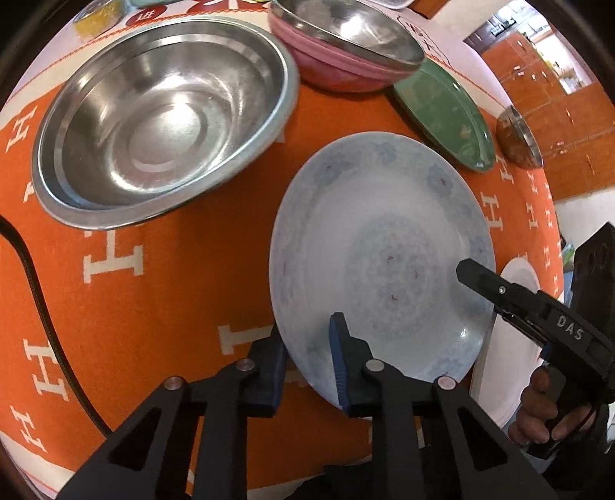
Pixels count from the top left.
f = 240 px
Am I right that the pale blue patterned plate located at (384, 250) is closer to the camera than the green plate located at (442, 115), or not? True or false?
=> true
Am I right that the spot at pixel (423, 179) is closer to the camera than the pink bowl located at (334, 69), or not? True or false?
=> false
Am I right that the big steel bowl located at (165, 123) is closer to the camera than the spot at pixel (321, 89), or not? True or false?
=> true
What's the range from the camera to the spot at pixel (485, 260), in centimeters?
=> ~15.2cm
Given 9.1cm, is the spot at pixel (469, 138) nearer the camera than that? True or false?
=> false
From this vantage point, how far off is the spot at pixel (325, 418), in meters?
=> ~0.129m
